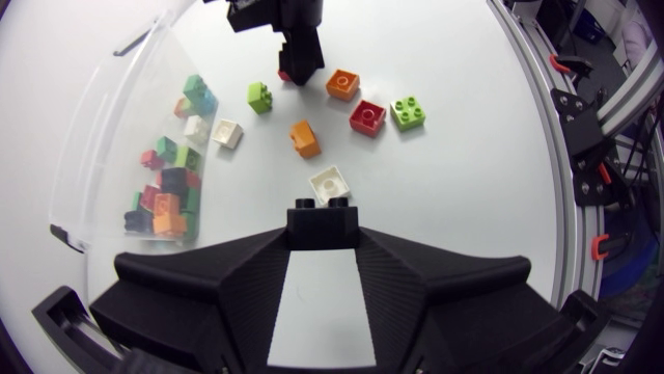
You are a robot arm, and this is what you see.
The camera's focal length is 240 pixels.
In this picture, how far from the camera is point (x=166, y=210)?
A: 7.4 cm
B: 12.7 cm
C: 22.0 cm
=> C
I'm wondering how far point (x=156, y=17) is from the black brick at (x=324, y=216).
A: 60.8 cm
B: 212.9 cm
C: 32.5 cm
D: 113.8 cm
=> C
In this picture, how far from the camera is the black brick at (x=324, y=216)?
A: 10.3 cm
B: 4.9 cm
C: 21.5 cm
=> A
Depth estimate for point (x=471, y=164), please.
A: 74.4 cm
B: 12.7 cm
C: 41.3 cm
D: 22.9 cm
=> D
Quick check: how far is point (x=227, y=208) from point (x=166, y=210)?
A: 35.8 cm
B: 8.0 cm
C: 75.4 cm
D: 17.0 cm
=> B
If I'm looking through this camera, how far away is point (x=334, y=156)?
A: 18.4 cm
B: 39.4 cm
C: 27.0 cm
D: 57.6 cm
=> C
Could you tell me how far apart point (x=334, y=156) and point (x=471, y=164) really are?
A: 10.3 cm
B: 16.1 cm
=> B
